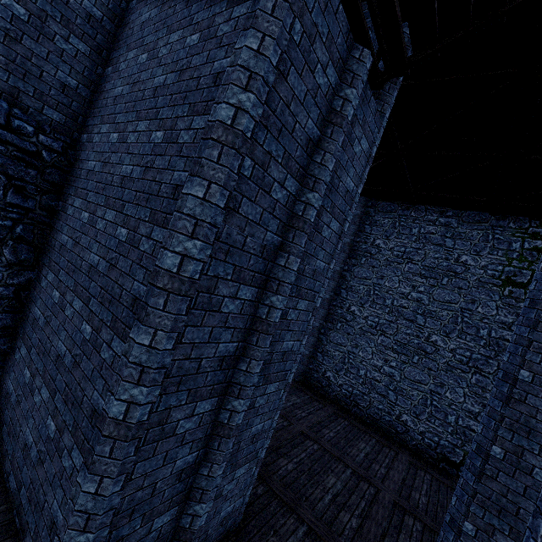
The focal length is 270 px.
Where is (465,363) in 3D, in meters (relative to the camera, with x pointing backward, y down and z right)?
(-10.35, 3.54, 7.42)

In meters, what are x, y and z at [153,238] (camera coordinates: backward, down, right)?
(-3.46, -0.42, -1.50)

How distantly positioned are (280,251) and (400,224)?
433 inches

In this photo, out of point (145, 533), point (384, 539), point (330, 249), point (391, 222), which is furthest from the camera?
point (391, 222)

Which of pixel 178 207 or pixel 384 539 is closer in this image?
pixel 178 207

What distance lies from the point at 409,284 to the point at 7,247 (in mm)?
13117

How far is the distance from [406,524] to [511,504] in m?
3.02

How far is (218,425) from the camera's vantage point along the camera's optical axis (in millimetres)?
3643

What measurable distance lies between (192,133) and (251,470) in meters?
5.56

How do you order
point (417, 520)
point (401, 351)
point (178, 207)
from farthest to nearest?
point (401, 351) → point (417, 520) → point (178, 207)

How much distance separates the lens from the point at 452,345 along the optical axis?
1069 cm

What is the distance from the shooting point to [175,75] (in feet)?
13.2

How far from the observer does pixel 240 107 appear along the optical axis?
2.59 meters

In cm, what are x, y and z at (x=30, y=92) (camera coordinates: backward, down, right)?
(-514, -338, -456)

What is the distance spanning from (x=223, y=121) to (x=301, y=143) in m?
1.18

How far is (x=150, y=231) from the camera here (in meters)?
3.53

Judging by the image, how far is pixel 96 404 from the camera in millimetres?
3408

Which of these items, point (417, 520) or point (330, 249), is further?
point (417, 520)

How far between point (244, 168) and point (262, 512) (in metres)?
6.64

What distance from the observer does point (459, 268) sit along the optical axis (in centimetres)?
1107

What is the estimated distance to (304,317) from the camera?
4.79m

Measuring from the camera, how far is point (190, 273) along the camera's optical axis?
8.58 feet

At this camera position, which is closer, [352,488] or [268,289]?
[268,289]
